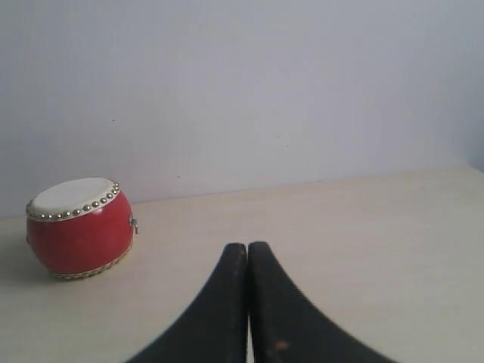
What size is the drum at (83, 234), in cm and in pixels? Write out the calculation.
Actual size: about 14.1 cm
Opposite edges: (63, 183), (98, 272)
Apparent size = sqrt((98 - 63)^2 + (272 - 183)^2) = 96 px
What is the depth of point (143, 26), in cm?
59.5
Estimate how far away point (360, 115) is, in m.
0.661
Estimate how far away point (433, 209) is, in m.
0.577
